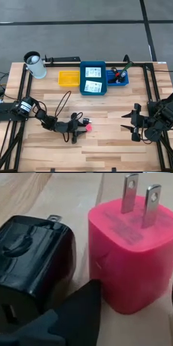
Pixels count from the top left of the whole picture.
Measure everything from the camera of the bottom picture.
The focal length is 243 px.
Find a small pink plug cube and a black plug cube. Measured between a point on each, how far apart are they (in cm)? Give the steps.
Small pink plug cube: at (136, 253), depth: about 8.4 cm
Black plug cube: at (18, 272), depth: about 8.0 cm
Gap across the image: about 4.0 cm
Depth gap = 8.4 - 8.0 = 0.4 cm
Distance = sqrt(gap across the image^2 + depth gap^2) = sqrt(4.0^2 + 0.4^2) = 4.0 cm
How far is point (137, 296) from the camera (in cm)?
10.1
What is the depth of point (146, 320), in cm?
10.7
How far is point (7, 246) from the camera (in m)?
0.089
